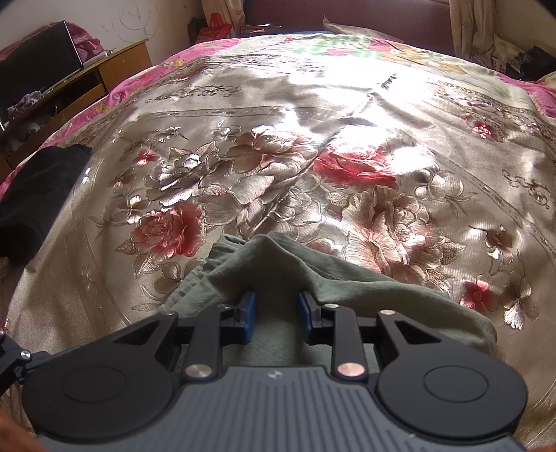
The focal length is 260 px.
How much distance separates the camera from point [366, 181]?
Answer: About 0.245 metres
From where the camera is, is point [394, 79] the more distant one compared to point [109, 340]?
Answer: Yes
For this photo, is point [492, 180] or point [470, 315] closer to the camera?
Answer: Point [470, 315]
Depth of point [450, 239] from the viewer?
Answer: About 0.195 metres
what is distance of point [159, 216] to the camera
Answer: About 0.245 metres
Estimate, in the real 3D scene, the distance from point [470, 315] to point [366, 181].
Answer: About 0.167 metres
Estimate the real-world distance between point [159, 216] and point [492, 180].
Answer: About 0.398 metres
